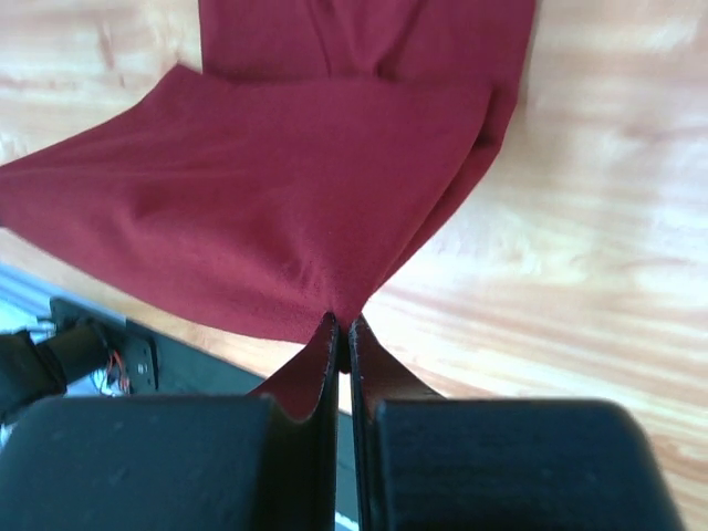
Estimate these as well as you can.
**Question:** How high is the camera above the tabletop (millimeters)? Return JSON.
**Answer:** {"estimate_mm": 268}

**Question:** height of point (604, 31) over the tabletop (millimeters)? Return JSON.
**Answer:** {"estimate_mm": 0}

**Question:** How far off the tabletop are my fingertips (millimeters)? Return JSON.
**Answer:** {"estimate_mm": 151}

